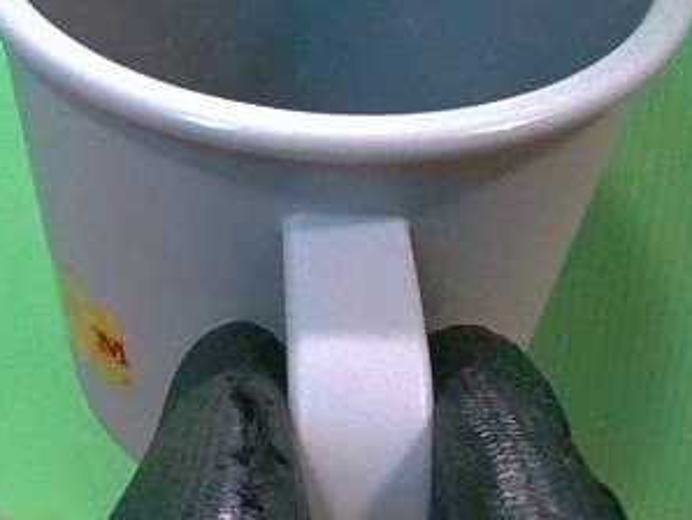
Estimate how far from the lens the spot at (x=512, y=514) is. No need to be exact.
65 millimeters.
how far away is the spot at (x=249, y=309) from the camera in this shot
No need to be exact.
100 millimeters.
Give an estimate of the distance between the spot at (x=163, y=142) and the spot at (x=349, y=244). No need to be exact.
19 millimeters.
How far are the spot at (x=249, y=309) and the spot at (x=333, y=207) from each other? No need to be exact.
20 millimeters.
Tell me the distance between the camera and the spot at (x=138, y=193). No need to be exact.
94 millimeters.
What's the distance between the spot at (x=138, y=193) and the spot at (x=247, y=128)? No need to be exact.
20 millimeters.
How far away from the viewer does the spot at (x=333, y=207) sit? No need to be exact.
86 millimeters.
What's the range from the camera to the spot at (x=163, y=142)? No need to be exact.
86 millimeters.
